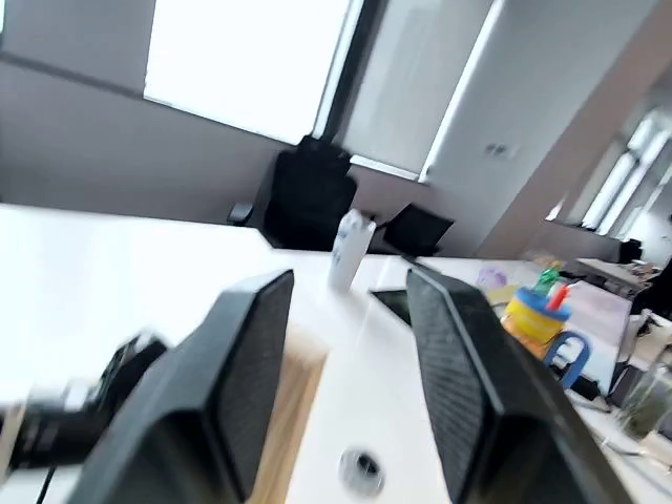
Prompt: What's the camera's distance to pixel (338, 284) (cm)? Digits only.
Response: 80.9

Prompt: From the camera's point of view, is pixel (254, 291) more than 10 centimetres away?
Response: no

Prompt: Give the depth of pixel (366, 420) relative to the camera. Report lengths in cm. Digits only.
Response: 43.8

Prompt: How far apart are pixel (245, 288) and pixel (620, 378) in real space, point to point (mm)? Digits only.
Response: 923

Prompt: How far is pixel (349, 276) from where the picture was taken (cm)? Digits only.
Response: 81.1

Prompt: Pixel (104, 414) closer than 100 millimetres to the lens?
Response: no

